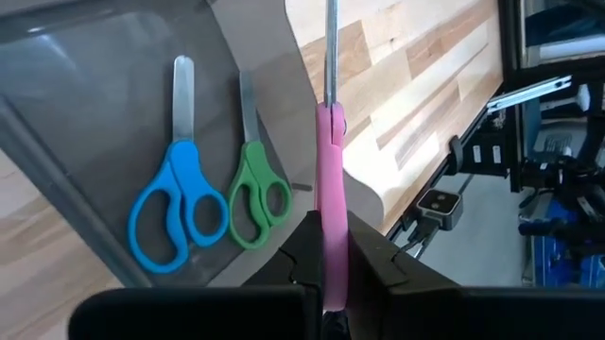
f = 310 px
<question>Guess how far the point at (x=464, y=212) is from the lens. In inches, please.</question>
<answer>113.5</answer>
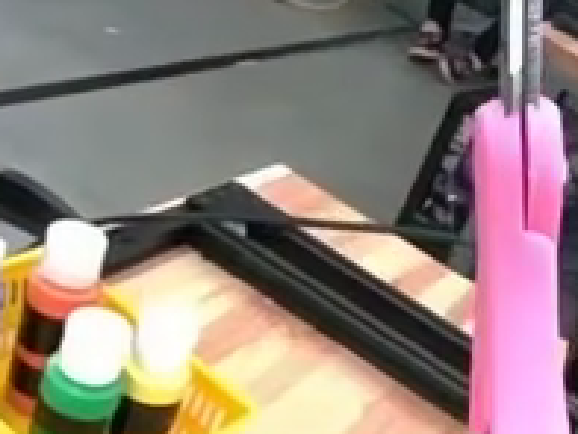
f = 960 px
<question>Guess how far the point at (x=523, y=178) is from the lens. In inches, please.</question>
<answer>3.9</answer>
